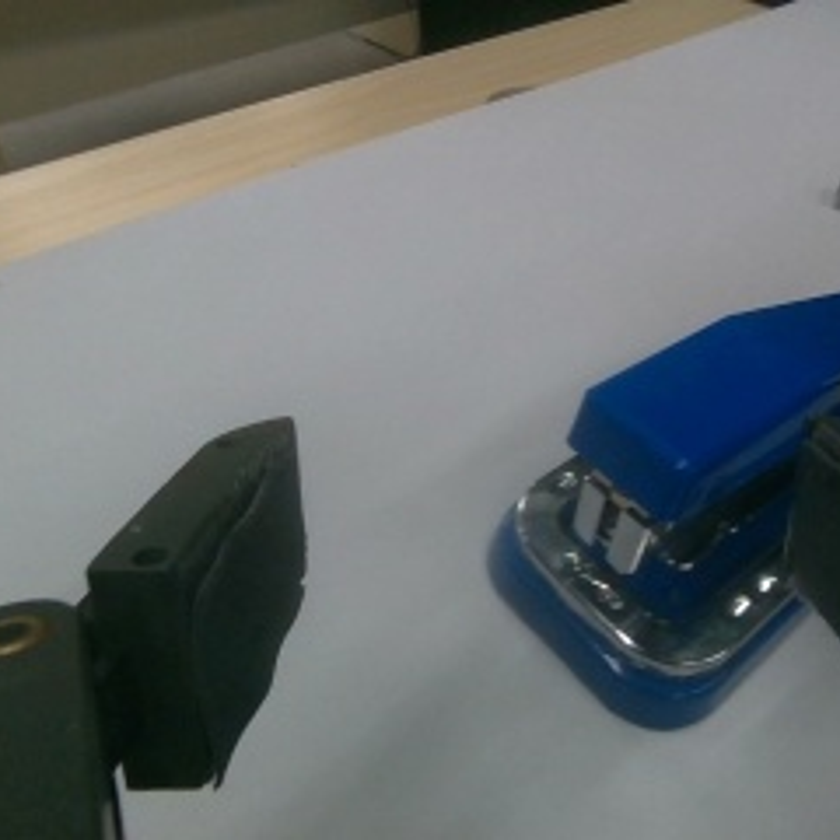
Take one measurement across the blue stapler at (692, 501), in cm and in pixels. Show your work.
Physical size ~ 9.8 cm
Edge pixels: (582, 674), (822, 300)
Size in the image = sqrt((822 - 582)**2 + (674 - 300)**2) = 444 px
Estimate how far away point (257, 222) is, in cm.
26.3
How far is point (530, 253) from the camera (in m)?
0.258
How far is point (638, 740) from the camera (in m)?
0.146
